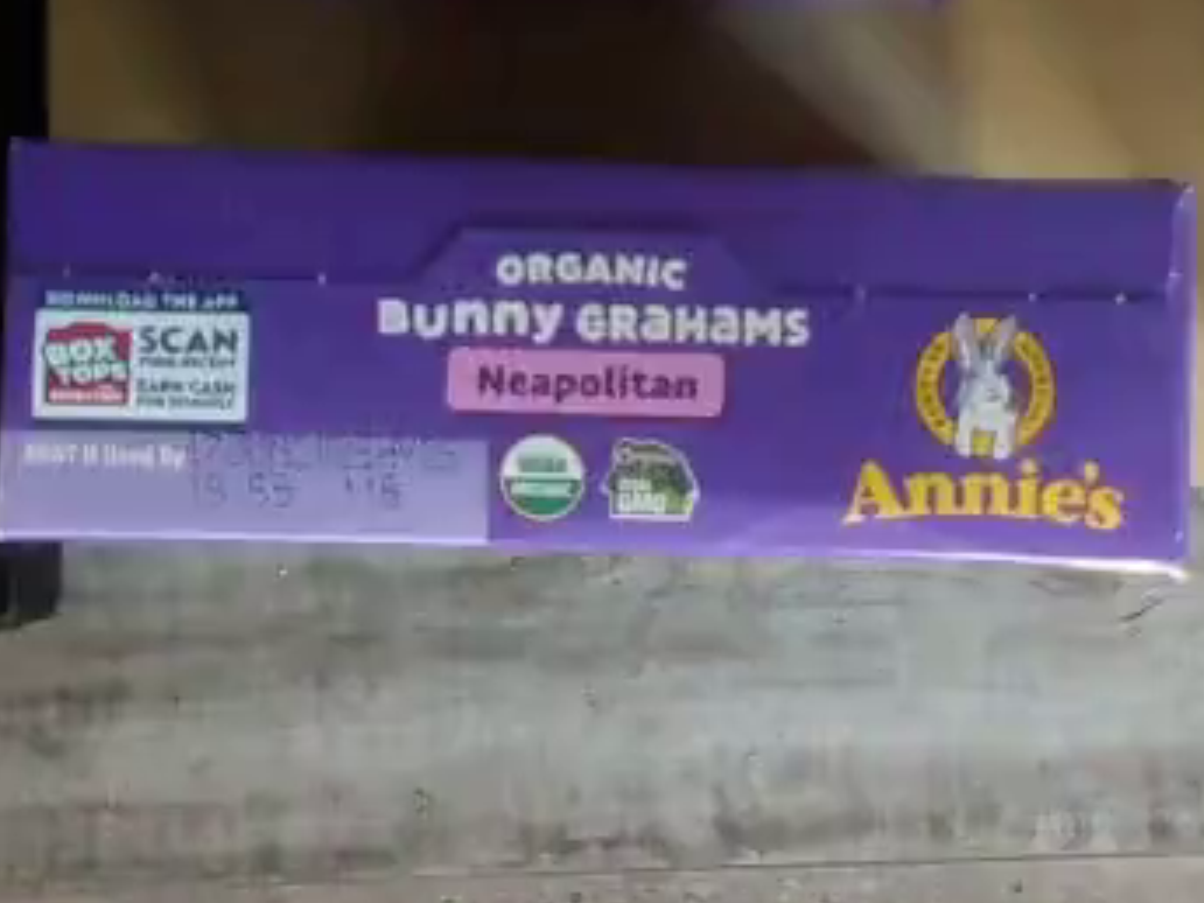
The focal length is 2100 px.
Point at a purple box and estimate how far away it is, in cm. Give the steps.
Position in the image: (267, 348)
Edge pixels: (8, 340), (1187, 371)
Size in pixels = √((1187 − 8)² + (371 − 340)²) = 1179 px
Actual size ≈ 13.5 cm
Distance = focal length × actual size ÷ size in pixels = 2100 × 13.5 ÷ 1179 = 24.0 cm
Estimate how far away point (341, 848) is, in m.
0.51
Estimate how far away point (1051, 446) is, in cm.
23.8
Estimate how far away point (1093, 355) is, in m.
0.24
